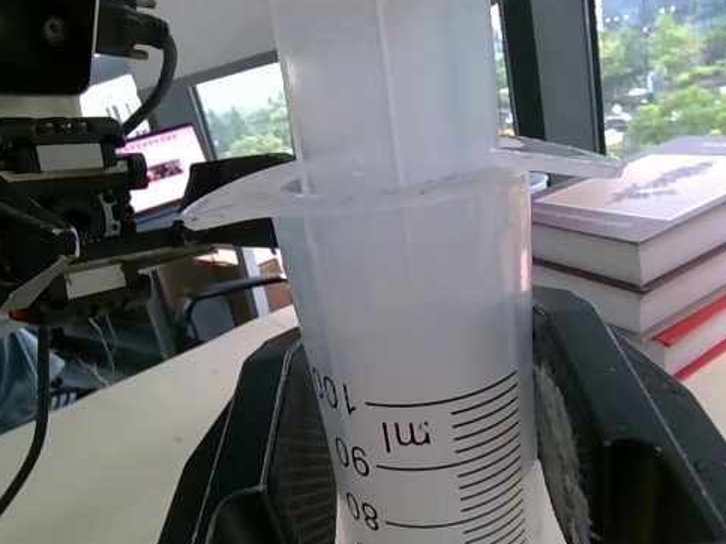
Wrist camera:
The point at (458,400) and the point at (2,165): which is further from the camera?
Out of the point at (458,400) and the point at (2,165), the one further from the camera is the point at (2,165).
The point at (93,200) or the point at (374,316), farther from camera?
As for the point at (93,200) and the point at (374,316), the farther away is the point at (93,200).
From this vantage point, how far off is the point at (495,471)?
The distance from the camera to the point at (495,471) is 8 cm.
